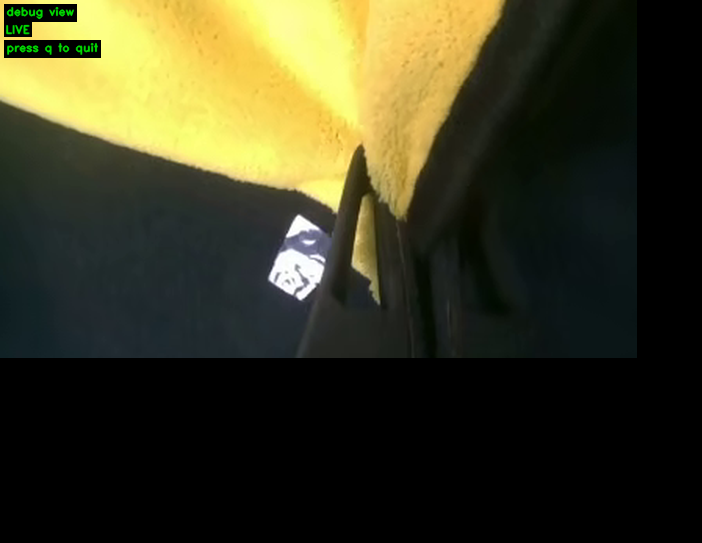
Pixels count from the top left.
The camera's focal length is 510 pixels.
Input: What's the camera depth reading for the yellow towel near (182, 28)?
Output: Approximately 171 millimetres
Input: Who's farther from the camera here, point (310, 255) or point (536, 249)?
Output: Point (310, 255)
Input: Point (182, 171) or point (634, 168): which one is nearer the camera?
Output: Point (634, 168)
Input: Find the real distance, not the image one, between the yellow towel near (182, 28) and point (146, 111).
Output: Approximately 33 millimetres
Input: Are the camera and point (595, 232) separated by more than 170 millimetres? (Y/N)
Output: N
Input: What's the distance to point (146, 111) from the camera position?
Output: Approximately 185 millimetres
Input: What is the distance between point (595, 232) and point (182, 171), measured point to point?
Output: Approximately 130 millimetres
